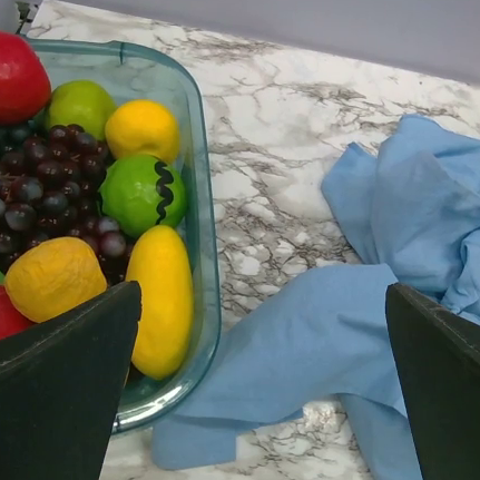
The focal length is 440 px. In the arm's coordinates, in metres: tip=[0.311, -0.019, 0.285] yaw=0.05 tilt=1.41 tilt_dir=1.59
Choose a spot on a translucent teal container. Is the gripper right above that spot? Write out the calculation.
Translucent teal container: pixel (202, 199)
Where the gripper would land: (215, 399)
Gap right in the picture ≈ -0.025 m
Gap up in the picture ≈ 0.158 m
Picture right, in the arm's axes = (cos(yaw), sin(yaw)) = (cos(0.05), sin(0.05)) = (0.999, 0.050)
Picture up, in the arm's axes = (-sin(yaw), cos(yaw)) = (-0.050, 0.999)
Move = gap right × picture right + gap up × picture up = -0.025 × (0.999, 0.050) + 0.158 × (-0.050, 0.999) = (-0.033, 0.157) m
New position = tip + move = (0.311, -0.019) + (-0.033, 0.157) = (0.278, 0.138) m
Length of the move = √((-0.033)² + 0.157²) = 0.160 m
Lined up (within 0.02 m)? 0.160 ≥ 0.02, so no
